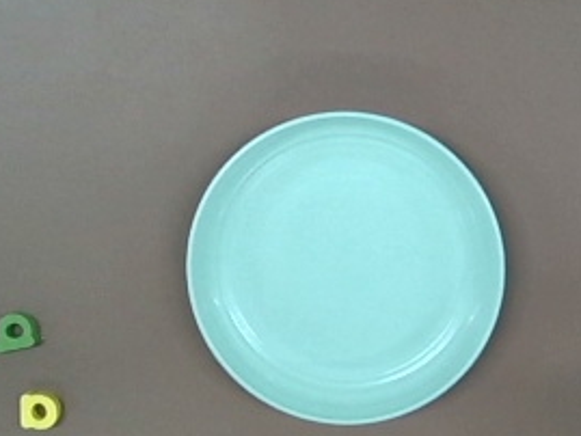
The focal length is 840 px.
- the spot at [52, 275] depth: 0.575 meters
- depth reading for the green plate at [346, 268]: 0.540 meters
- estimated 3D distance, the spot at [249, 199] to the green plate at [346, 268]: 0.076 meters
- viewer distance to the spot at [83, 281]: 0.572 meters
